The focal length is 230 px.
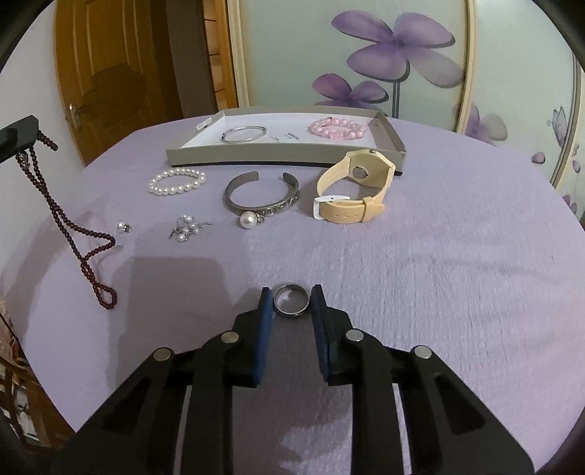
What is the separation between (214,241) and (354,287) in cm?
10.7

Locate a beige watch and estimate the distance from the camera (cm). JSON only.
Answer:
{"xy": [355, 186], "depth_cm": 20.7}

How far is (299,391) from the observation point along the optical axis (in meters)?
0.09

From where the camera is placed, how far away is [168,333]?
0.369ft

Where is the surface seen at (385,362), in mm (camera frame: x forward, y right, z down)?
(60, 30, 41)

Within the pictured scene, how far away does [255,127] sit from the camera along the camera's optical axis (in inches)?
13.38

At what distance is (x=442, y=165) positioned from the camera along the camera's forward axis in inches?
9.64

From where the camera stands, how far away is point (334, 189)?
0.674 feet

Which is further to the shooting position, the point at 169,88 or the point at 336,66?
the point at 169,88

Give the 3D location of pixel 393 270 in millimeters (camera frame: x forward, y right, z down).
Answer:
(138, 67, 22)

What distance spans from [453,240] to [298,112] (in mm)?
330

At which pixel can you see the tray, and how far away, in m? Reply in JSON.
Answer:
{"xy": [256, 157], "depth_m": 0.239}

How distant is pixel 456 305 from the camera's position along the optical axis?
114 millimetres

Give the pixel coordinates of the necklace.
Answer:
[55,212]

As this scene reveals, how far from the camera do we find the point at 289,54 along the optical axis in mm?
574

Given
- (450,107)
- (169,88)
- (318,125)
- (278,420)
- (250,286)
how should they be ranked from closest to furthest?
(278,420) < (250,286) < (318,125) < (450,107) < (169,88)

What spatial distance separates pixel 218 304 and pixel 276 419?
2.97 inches

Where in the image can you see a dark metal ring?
(291, 311)

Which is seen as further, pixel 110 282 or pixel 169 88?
pixel 169 88

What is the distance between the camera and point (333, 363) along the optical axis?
0.07m

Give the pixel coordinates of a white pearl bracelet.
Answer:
(177,182)

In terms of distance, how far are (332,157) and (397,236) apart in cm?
11.1
